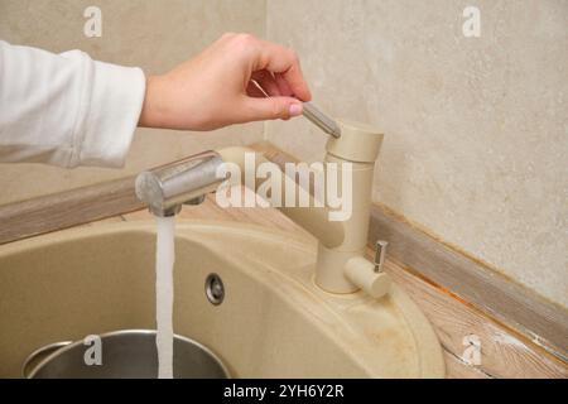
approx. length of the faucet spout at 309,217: 22 cm
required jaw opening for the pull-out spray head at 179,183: 4 cm
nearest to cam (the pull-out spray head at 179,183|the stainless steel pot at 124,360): the pull-out spray head
